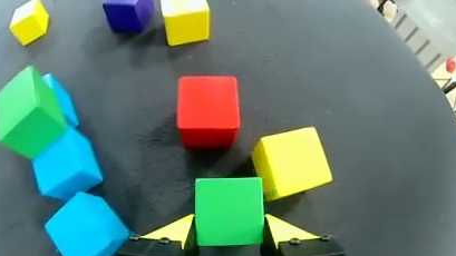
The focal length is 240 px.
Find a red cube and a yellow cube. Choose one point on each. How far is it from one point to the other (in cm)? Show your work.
Red cube: pixel (207, 108), depth ≈ 11.6 cm
Yellow cube: pixel (291, 166), depth ≈ 11.0 cm
Offset in the image plane ≈ 4.9 cm
Depth offset = 11.6 - 11.0 = 0.6 cm
Distance = √(offset in the image plane² + depth offset²) = √(4.9² + 0.6²) = 4.9 cm
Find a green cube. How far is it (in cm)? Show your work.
Location: (230, 203)
Opposite edges: (195, 212), (263, 211)
Size in the image = √((263 - 195)² + (212 - 211)²) = 68 px
Real size ≈ 3.0 cm
Depth = focal length × real size / size in the image = 240 × 3.0 / 68 = 10.6 cm
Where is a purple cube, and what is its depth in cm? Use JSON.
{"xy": [127, 5], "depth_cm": 14.2}
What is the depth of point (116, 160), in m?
0.13
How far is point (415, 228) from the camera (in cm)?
12.9
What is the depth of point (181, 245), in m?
0.08
